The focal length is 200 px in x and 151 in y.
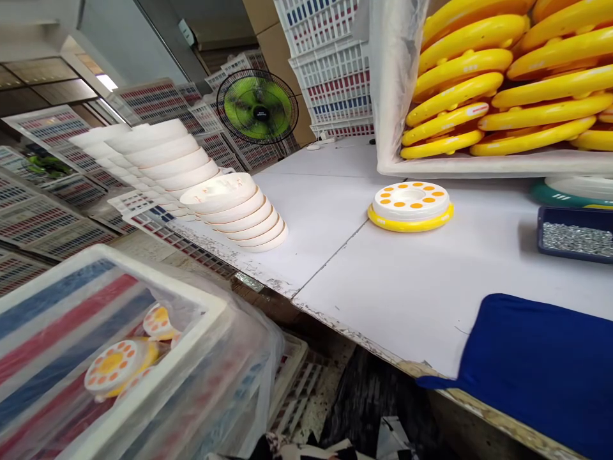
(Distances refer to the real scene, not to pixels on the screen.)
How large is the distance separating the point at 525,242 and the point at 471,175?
8.38 inches

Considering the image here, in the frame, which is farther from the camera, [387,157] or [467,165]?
[387,157]

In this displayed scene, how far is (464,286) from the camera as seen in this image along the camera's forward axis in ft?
1.102

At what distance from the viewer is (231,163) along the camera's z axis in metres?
3.081

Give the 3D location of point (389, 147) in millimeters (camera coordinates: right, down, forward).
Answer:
(221, -290, 530)

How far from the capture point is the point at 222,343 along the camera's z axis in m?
0.307

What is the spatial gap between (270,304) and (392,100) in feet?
3.318

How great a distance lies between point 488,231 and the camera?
1.334 feet

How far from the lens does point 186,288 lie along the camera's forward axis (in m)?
0.348

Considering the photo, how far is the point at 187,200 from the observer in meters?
0.421

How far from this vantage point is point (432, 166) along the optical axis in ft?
1.614

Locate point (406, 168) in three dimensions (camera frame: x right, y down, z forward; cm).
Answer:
(26.3, -21.6, 52.5)

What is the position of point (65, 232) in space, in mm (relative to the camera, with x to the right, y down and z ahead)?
(-2698, 40, 2282)

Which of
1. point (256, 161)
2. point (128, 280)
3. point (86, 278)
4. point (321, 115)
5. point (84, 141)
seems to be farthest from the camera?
point (256, 161)

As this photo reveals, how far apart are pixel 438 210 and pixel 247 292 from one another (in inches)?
36.41

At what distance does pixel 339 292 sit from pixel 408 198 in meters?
0.308

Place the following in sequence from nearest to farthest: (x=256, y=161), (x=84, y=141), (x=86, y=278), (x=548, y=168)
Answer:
(x=548, y=168) < (x=84, y=141) < (x=86, y=278) < (x=256, y=161)

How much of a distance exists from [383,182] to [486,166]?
0.289 m

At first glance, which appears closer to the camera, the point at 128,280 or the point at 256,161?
the point at 128,280

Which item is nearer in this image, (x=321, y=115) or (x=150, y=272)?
(x=150, y=272)

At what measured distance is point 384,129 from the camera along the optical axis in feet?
1.624

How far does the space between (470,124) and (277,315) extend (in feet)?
3.460

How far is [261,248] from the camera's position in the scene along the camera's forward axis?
0.563 m
